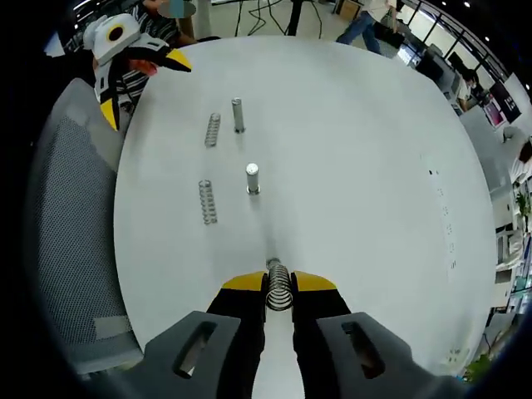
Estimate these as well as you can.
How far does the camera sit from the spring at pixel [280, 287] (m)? approximately 0.102 metres
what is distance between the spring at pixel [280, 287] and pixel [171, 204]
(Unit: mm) approximately 173 millimetres
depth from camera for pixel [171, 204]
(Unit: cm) approximately 19.9 centimetres
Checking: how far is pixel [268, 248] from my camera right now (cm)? approximately 19.5 centimetres
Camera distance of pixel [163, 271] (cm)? approximately 17.4 centimetres
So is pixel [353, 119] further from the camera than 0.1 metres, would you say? yes
